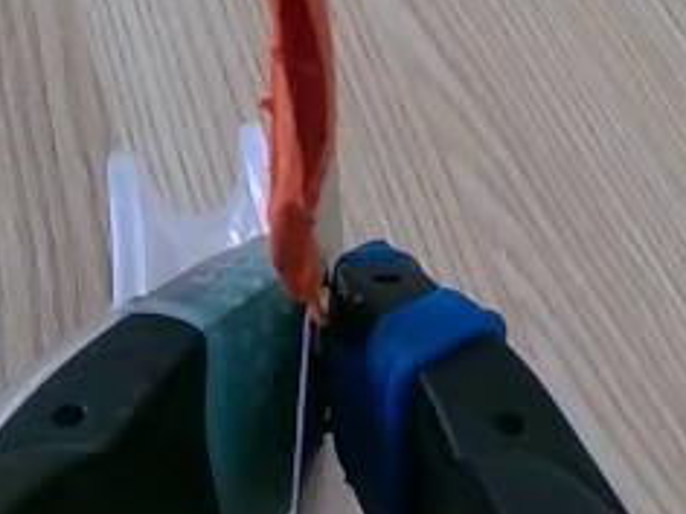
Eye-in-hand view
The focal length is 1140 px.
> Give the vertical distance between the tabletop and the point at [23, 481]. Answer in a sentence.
Its height is 16.4 cm.
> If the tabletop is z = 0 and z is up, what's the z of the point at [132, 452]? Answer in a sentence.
It's 15.6 cm up.
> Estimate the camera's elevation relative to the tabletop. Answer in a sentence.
The camera is at 24.0 cm.
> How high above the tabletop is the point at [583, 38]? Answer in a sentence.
It's 0.0 cm up.
